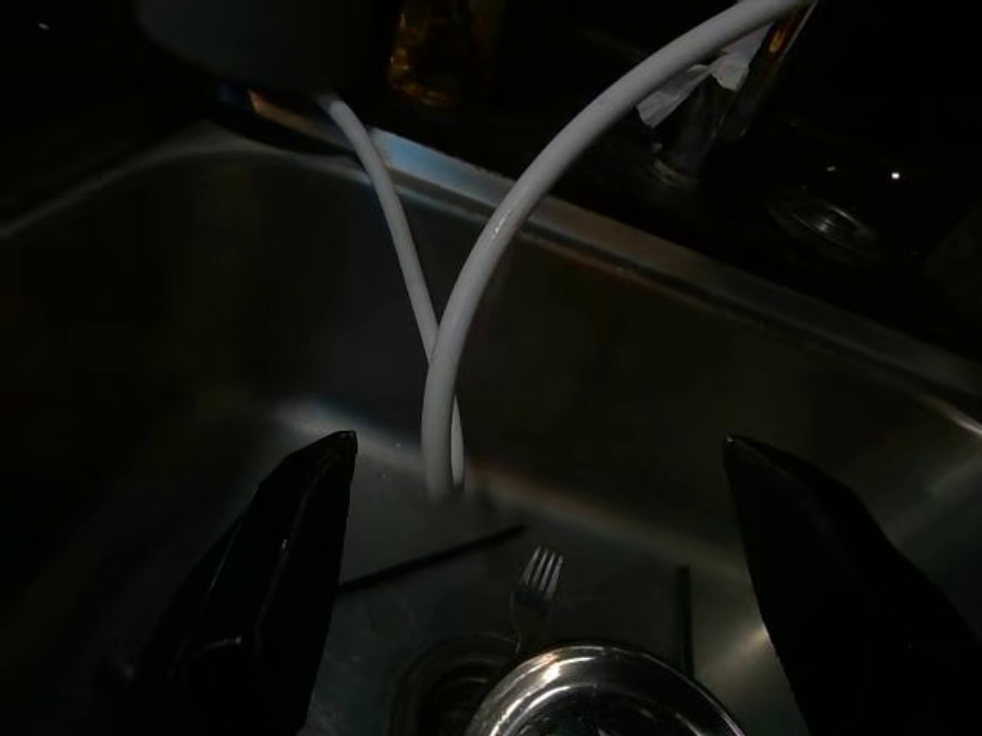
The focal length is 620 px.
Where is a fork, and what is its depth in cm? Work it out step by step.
Pixel: (533, 594)
Edge pixels: (511, 595), (551, 605)
Size in the image = sqrt((551 - 511)^2 + (605 - 595)^2) = 41 px
True size ≈ 2.8 cm
Distance from the camera = focal length * true size / size in the image = 620 * 2.8 / 41 = 42.3 cm
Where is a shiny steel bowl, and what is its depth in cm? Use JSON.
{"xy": [577, 689], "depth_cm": 31.1}
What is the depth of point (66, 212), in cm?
24.3
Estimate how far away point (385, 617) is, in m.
0.377
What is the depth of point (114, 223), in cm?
26.6
